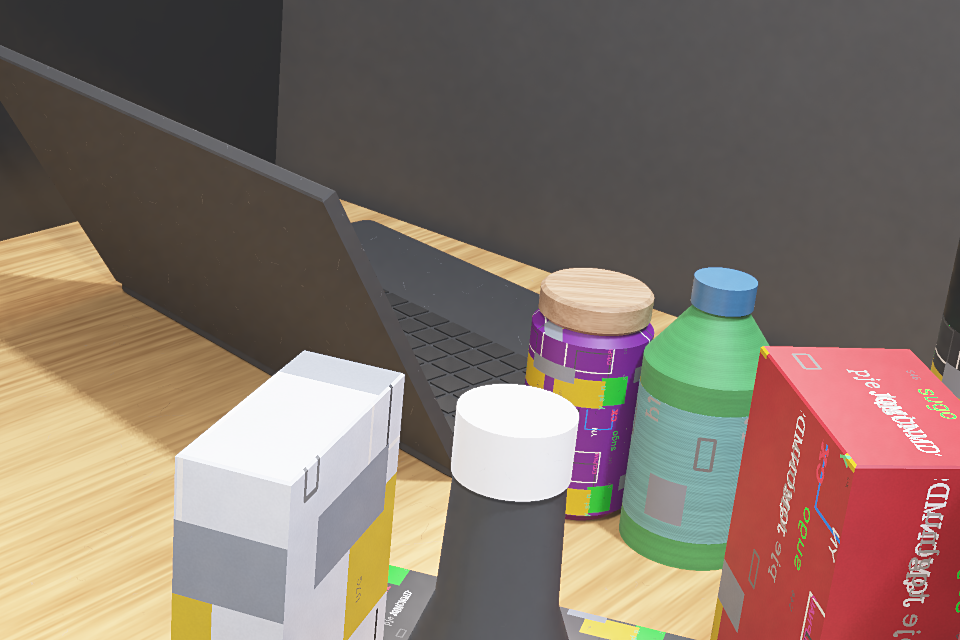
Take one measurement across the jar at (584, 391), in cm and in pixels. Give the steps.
Real span ≈ 12.6 cm
Opposite edges: (568, 519), (600, 269)
Span in the image = √((600 - 568)² + (519 - 269)²) = 252 px
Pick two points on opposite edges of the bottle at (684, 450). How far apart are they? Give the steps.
Real span ≈ 14.6 cm
Opposite edges: (661, 563), (722, 268)
Span in the image = √((722 - 661)² + (563 - 268)²) = 301 px
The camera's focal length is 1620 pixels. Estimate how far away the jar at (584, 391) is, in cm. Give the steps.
Depth = focal length × real span / span in the image = 1620 × 12.6 / 252 = 81.0 cm
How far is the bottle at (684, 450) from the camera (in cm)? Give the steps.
Depth = focal length × real span / span in the image = 1620 × 14.6 / 301 = 78.6 cm
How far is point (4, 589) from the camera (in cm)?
71.7
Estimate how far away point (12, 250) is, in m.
1.093
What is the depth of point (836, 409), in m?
0.552
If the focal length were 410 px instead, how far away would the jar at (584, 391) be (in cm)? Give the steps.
Depth = focal length × real span / span in the image = 410 × 12.6 / 252 = 20.5 cm
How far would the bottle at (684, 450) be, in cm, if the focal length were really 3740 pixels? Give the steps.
Depth = focal length × real span / span in the image = 3740 × 14.6 / 301 = 181.4 cm
